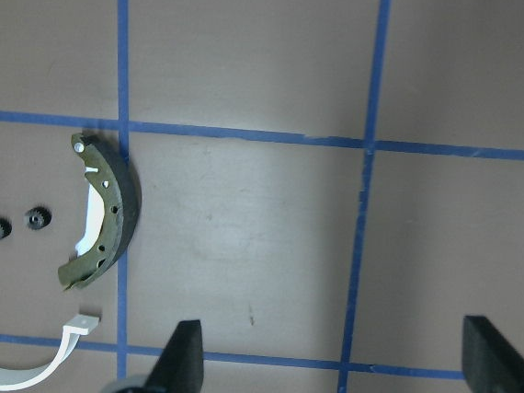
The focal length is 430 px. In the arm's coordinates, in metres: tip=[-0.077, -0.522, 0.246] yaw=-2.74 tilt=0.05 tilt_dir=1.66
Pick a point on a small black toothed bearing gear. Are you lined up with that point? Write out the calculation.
Small black toothed bearing gear: at (38, 217)
Spot straight below the gripper: (314, 188)
Error right in the image ≈ -0.277 m
Error up in the image ≈ -0.023 m
Image right, in the arm's axes = (cos(yaw), sin(yaw)) = (cos(-2.74), sin(-2.74)) = (-0.920, -0.391)
Image up, in the arm's axes = (-sin(yaw), cos(yaw)) = (0.391, -0.920)
Move = error right * image right + error up * image up = -0.277 * (-0.920, -0.391) + (-0.023) * (0.391, -0.920) = (0.246, 0.129) m
Target = tip + move = (-0.077, -0.522) + (0.246, 0.129) = (0.169, -0.393) m
Length of the move = sqrt(0.246^2 + 0.129^2) = 0.278 m
Lined up (within 0.02 m)? 0.278 >= 0.02, so no
